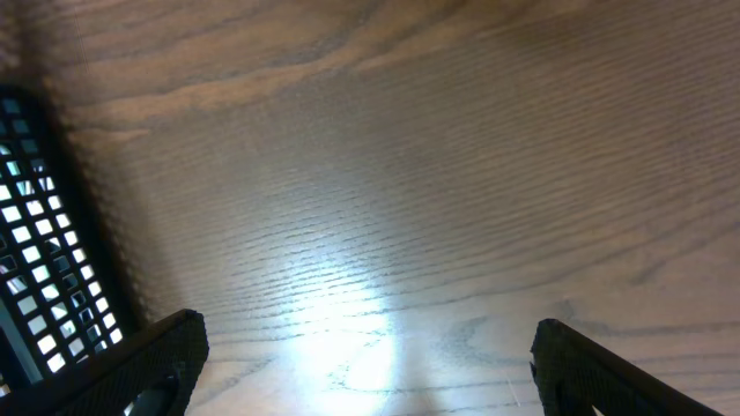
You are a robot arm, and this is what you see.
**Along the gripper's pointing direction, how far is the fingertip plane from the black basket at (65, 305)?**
0.10 m

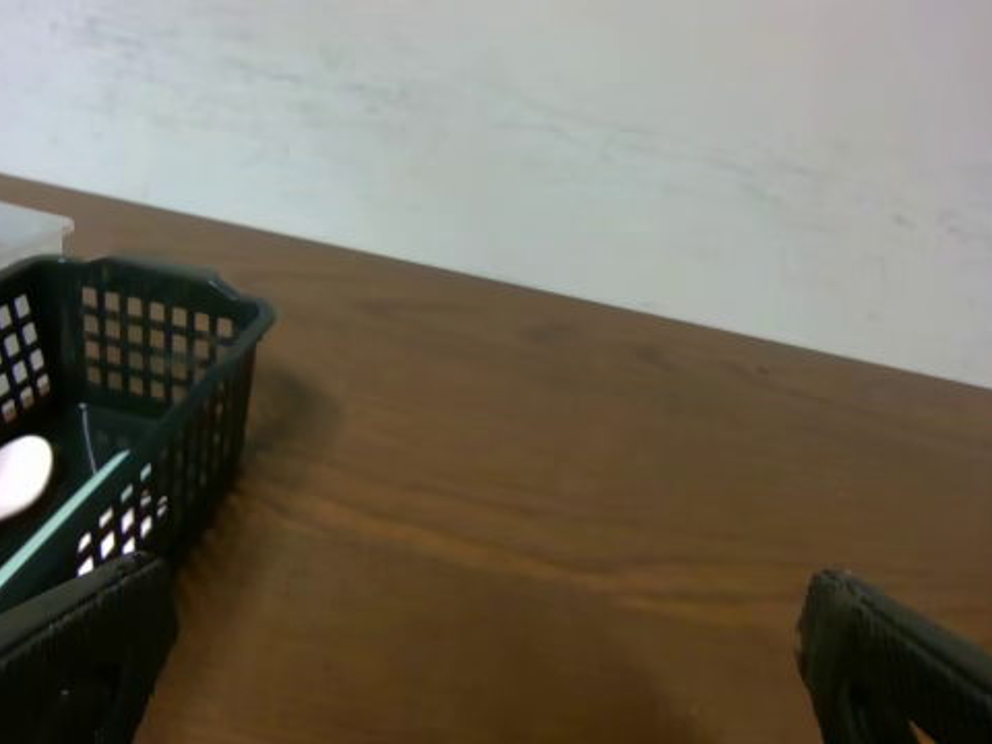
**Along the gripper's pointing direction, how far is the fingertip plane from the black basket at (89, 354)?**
0.25 m

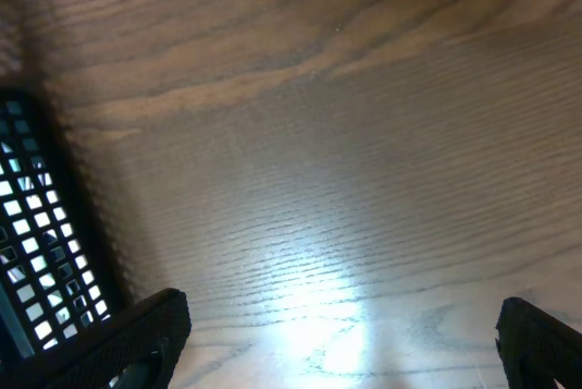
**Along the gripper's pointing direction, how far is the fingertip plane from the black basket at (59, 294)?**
0.10 m

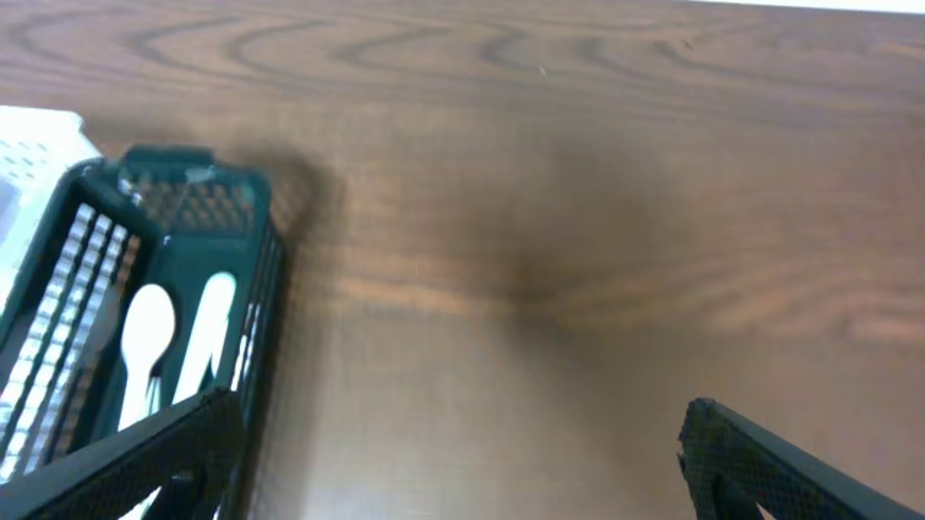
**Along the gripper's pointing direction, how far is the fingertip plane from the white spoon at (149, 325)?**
0.20 m

